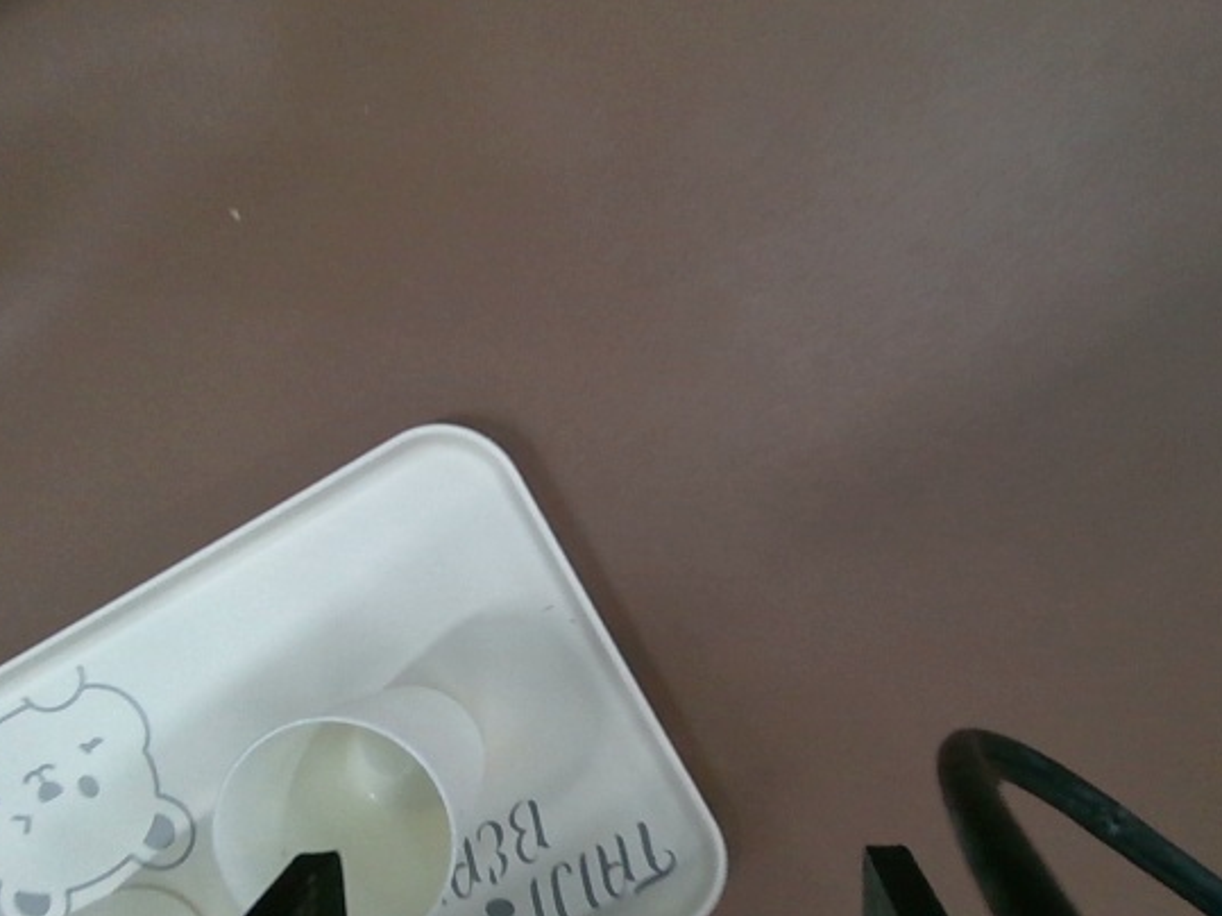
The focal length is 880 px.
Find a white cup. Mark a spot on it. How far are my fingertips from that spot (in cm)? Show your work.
Where the fingertips would meet: at (602, 860), depth ≈ 16.4 cm
White cup: at (370, 781), depth ≈ 35.1 cm
Forward = object depth - fingertip depth = 35.1 - 16.4 = 18.7 cm
Right of the fingertips ≈ -10.6 cm
Down from the fingertips ≈ 3.7 cm
Straight-line distance = √(forward² + right² + down²) = √(18.7² + (-10.6)² + 3.7²) = 21.8 cm
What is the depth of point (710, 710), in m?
0.346
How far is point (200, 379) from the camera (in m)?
0.344
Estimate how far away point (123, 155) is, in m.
0.339
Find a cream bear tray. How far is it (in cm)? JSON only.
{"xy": [416, 565], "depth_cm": 34.3}
